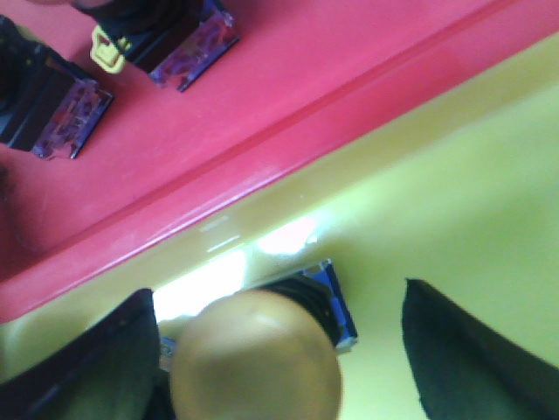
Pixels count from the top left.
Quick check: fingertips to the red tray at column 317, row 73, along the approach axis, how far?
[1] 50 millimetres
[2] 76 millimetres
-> 2
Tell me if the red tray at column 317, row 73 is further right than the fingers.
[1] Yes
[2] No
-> 1
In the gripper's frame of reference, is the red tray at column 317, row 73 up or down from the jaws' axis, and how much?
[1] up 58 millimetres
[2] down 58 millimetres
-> 1
